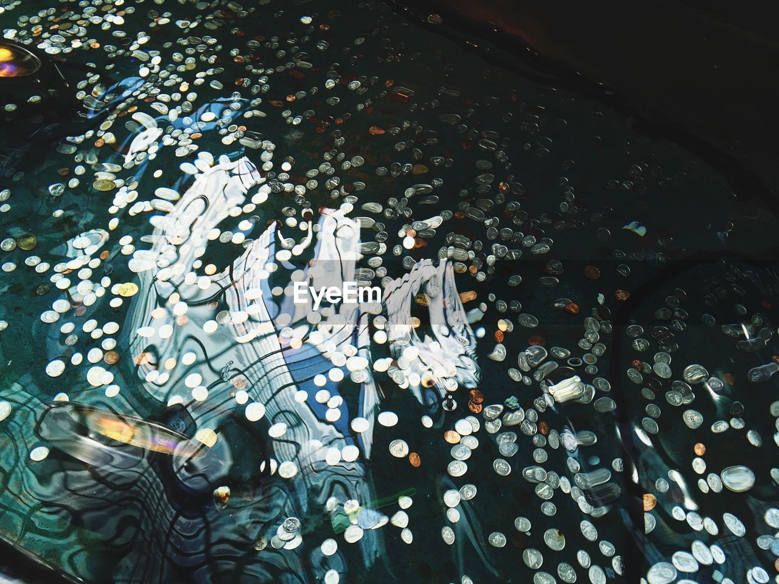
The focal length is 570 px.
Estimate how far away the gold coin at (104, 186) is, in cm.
78.6
